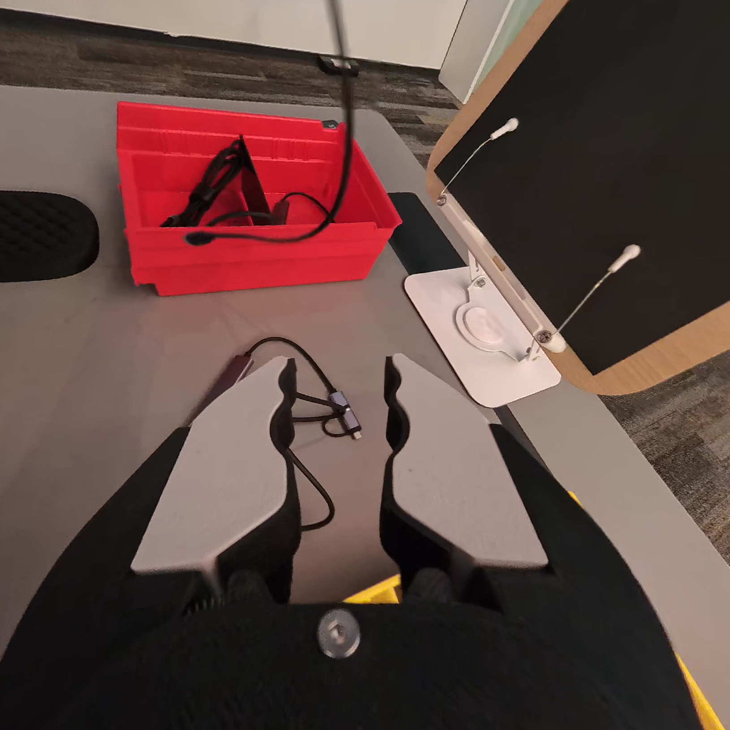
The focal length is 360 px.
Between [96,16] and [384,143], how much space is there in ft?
8.028

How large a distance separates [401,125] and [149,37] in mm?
1604

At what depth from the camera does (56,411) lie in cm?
31.0

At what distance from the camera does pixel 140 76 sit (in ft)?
6.396

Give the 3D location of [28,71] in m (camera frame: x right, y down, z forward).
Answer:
(-1.613, -1.398, 1.706)

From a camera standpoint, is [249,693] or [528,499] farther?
[528,499]

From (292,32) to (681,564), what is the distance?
129.11 inches

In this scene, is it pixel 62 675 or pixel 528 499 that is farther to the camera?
pixel 528 499

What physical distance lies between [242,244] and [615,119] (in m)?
0.347

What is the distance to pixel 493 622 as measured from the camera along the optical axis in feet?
0.167

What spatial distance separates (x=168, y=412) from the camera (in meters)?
0.339

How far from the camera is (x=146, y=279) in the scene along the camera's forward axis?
372 mm

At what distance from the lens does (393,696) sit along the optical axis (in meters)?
0.043

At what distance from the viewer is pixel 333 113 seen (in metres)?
0.747

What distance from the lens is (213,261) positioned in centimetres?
38.1

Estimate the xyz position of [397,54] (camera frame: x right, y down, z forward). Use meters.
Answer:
(0.236, -2.362, 2.900)

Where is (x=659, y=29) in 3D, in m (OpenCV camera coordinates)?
(0.225, -0.257, 0.306)

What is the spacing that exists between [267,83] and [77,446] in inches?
108.32

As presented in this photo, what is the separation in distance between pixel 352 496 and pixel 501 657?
1.042 ft

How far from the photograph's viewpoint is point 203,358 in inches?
14.99

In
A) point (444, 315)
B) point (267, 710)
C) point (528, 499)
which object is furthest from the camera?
point (444, 315)

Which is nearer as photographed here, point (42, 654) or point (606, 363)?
point (42, 654)

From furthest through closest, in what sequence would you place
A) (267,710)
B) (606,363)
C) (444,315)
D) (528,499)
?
(444,315), (606,363), (528,499), (267,710)
